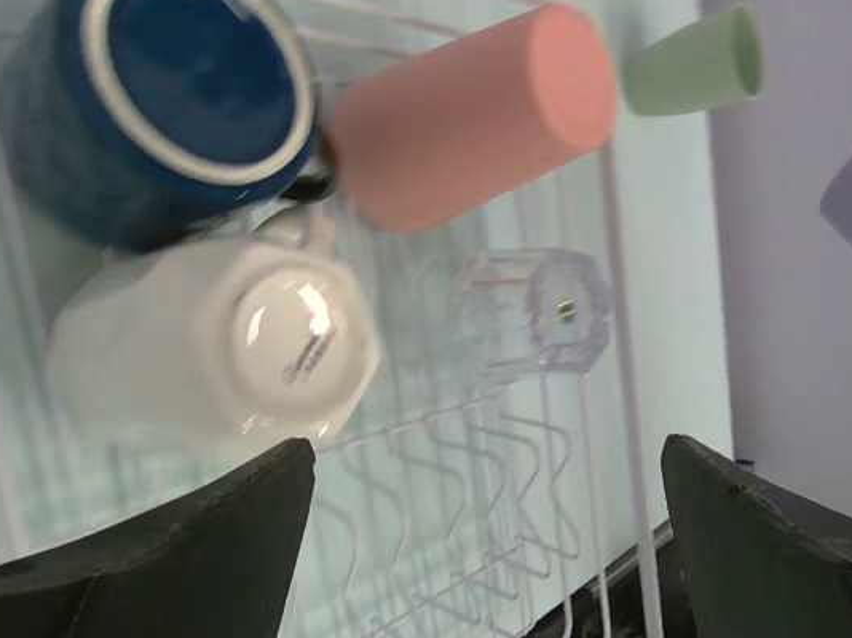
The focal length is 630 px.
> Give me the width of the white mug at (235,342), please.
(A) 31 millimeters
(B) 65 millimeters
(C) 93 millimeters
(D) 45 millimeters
(B)
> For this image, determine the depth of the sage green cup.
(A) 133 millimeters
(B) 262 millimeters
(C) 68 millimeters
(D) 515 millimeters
(D)
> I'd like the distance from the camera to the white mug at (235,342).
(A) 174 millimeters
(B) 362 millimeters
(A)
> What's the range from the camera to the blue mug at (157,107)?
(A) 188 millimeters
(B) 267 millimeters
(A)
